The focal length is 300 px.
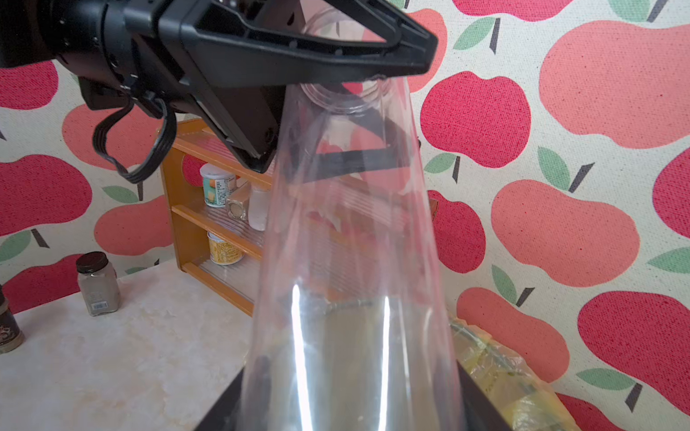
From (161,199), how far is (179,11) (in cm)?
69.7

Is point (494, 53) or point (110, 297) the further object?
point (110, 297)

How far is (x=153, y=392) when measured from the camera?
1.533ft

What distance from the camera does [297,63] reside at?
0.100m

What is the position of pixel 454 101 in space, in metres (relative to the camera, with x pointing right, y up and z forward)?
(0.191, 0.186, 0.512)

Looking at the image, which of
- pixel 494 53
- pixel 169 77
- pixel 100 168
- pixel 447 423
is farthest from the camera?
pixel 100 168

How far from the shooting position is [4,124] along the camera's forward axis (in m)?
0.481

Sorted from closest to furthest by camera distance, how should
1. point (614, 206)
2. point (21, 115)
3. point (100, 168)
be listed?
point (614, 206)
point (21, 115)
point (100, 168)

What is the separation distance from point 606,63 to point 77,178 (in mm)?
880

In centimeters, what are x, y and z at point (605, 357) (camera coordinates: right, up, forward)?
(39.4, -20.0, 45.5)

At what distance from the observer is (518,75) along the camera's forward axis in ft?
1.437

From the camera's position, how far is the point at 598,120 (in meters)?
0.393

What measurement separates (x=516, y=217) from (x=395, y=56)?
1.559 feet

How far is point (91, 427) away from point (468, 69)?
0.744m

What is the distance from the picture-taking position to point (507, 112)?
46.0 centimetres

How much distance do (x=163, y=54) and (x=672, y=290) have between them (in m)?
0.587

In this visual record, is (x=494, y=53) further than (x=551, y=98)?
Yes

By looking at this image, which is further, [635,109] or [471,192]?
[471,192]

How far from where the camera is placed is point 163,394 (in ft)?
1.533

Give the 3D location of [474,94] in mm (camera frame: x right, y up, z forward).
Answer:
(215, 188, 487)

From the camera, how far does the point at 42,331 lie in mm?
530

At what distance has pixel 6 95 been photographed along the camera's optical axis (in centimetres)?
46.9

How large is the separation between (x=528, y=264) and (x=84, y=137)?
0.822 metres
